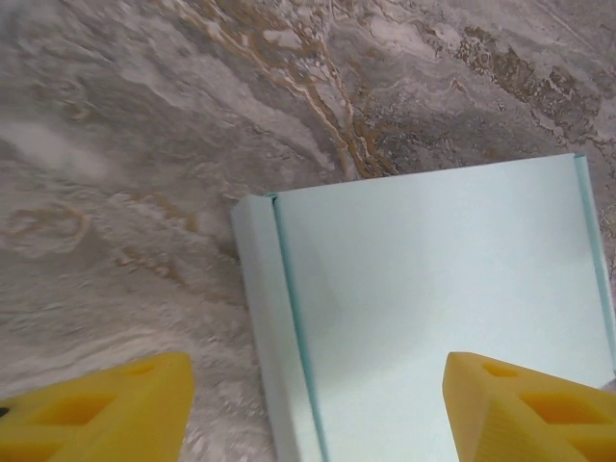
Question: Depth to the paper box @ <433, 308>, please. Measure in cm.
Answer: about 12.9 cm

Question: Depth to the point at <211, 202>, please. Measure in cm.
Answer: about 14.2 cm

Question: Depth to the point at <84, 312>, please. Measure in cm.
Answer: about 12.3 cm

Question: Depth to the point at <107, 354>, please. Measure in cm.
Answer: about 12.5 cm

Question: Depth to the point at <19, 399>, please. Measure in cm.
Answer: about 6.7 cm

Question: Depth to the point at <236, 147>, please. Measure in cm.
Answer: about 14.7 cm

